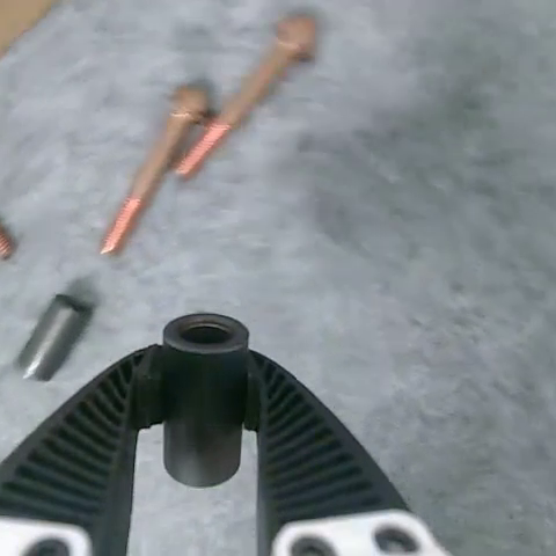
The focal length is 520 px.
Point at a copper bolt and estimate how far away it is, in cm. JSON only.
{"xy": [190, 99], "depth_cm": 20.7}
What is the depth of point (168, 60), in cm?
22.2
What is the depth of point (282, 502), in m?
0.083
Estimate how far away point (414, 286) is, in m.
0.205
